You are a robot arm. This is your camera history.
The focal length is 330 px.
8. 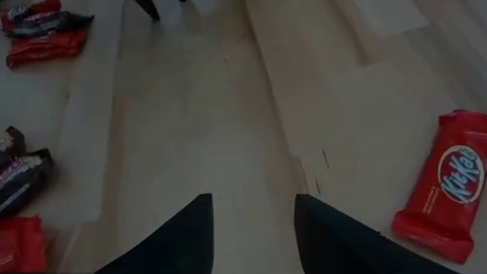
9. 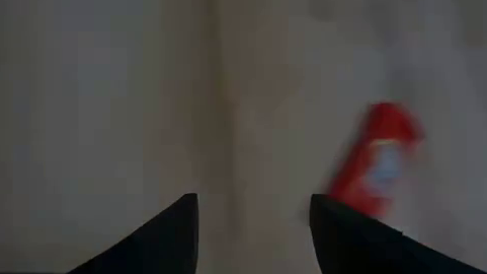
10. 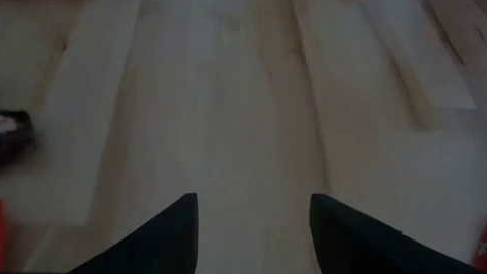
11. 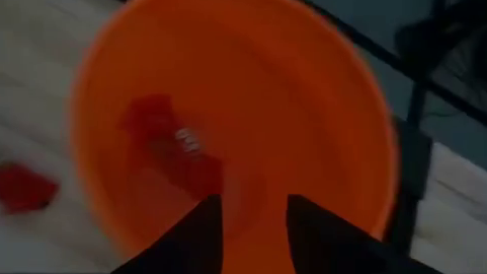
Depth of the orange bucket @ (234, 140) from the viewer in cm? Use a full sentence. From where the picture was taken, the orange bucket @ (234, 140) is about 22.6 cm away.
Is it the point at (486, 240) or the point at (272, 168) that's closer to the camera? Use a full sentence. Of the point at (486, 240) and the point at (272, 168), the shallower in depth is the point at (272, 168).
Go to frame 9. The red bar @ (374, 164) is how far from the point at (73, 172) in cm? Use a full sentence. The Euclidean distance from the point at (73, 172) to the red bar @ (374, 164) measures 15.6 cm.
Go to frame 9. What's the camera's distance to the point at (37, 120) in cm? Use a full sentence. Measured from the camera, the point at (37, 120) is 14.3 cm away.
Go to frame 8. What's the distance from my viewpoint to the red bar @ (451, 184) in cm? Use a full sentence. Seen from the camera, the red bar @ (451, 184) lies at a depth of 18.2 cm.
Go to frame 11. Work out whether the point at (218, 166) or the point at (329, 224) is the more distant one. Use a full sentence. Of the two, the point at (218, 166) and the point at (329, 224), the farther is the point at (218, 166).
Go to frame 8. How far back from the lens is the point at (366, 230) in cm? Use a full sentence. The camera is separated from the point at (366, 230) by 7.9 cm.
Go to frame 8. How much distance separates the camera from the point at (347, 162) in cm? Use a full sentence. The point at (347, 162) has a depth from the camera of 21.3 cm.
